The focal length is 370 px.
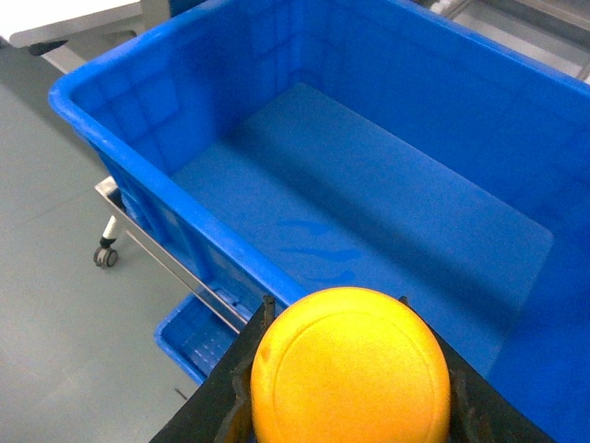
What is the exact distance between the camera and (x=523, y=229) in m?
0.449

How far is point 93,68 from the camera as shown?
296 mm

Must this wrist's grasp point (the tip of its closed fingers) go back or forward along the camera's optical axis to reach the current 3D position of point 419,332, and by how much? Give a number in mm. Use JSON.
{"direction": "back", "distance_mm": 31}

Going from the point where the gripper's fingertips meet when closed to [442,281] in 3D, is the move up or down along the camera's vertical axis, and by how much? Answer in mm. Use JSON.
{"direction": "down", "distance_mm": 37}

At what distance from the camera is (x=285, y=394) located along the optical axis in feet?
0.212

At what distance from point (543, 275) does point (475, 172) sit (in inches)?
5.74

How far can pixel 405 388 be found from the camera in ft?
0.213

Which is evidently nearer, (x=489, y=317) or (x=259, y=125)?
(x=489, y=317)

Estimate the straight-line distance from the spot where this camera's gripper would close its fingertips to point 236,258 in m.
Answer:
0.130

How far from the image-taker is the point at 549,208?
0.435m

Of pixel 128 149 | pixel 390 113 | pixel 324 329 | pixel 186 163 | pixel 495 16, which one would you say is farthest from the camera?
pixel 495 16

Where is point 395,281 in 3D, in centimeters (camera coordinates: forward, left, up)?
(40.1, -10.2, -5.8)

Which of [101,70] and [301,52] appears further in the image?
[301,52]

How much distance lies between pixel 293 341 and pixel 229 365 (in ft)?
0.042

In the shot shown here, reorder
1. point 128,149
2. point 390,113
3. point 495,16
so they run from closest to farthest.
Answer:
point 128,149 → point 390,113 → point 495,16

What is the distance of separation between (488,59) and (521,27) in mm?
707

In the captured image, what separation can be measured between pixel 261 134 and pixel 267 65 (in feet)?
0.281

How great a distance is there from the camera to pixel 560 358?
0.974 feet

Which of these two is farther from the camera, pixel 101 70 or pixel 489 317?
pixel 489 317

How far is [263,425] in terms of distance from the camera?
0.064 metres

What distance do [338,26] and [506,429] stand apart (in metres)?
0.471

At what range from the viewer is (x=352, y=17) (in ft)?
1.400

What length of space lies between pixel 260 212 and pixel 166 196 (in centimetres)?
19.7

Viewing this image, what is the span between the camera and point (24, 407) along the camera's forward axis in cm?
92.4

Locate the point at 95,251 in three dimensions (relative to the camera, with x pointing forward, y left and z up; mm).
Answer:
(1147, 648, -73)

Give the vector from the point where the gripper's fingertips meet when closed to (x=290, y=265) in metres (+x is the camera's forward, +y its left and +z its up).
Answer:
(0.303, 0.021, -0.018)

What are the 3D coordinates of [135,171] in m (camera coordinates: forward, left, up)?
(0.253, 0.115, 0.039)
